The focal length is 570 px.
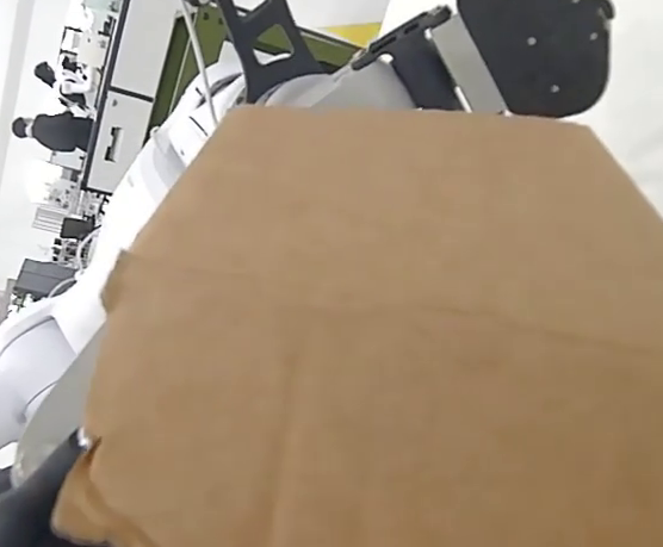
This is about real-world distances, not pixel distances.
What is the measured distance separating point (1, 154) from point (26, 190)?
54.4 cm

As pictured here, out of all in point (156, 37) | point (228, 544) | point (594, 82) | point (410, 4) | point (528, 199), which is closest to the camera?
point (228, 544)

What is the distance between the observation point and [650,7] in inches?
14.86

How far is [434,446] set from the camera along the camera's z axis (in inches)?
2.61

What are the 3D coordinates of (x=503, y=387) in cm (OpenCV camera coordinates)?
(2.0, 1.3, 7.3)

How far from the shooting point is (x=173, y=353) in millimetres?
68

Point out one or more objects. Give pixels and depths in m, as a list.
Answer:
- carton (437, 384): 0.072 m

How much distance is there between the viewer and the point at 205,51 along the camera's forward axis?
87.1 centimetres

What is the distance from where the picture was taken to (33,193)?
19.822 feet

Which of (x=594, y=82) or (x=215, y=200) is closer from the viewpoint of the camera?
(x=215, y=200)

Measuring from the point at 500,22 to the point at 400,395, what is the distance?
173 mm

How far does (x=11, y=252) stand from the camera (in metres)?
6.157

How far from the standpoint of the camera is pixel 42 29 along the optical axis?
613.7 cm

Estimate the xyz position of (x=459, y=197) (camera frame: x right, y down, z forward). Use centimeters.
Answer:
(2.2, -1.4, 10.6)

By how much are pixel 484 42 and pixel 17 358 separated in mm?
474

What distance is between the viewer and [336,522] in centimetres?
5.9

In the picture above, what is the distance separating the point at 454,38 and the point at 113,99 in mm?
1630

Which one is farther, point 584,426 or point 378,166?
point 378,166
